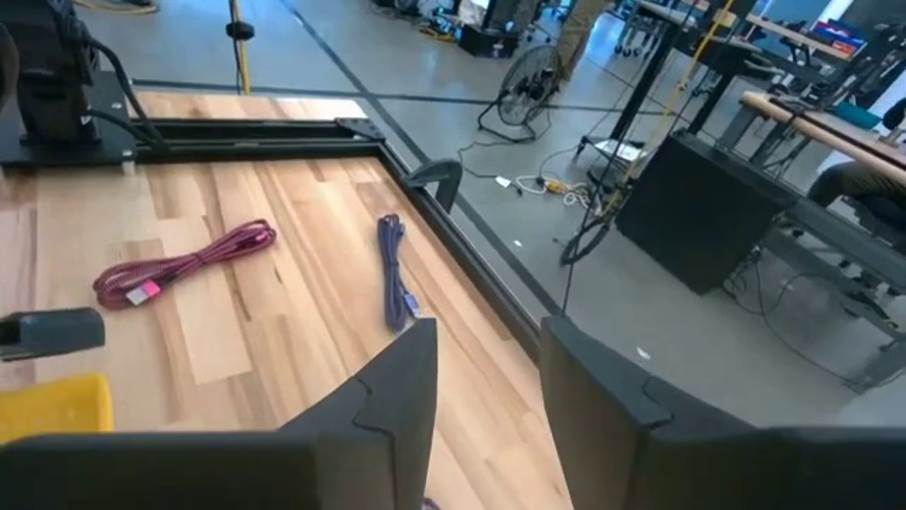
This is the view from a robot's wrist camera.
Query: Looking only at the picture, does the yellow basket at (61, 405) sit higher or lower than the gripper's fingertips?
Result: In the picture, the yellow basket at (61, 405) appears lower than the gripper's fingertips.
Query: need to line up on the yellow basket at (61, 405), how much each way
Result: In the wrist camera view, aligning the jaws with the yellow basket takes a move of 23.1 cm left and 11.4 cm down.
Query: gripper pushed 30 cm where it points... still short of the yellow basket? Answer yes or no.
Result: No
